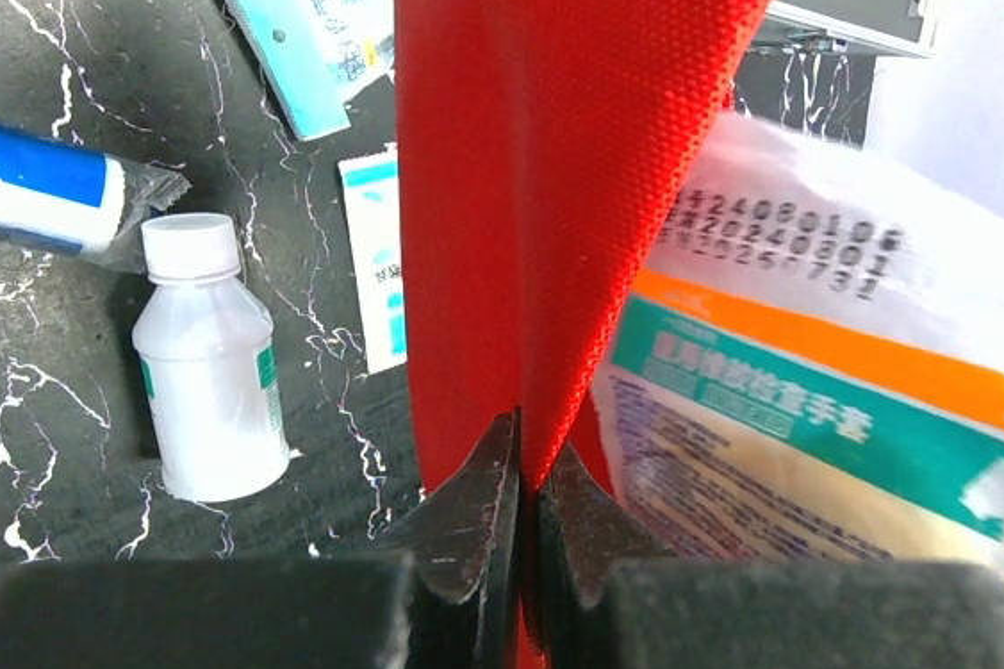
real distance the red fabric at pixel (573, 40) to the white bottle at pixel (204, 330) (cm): 17.7
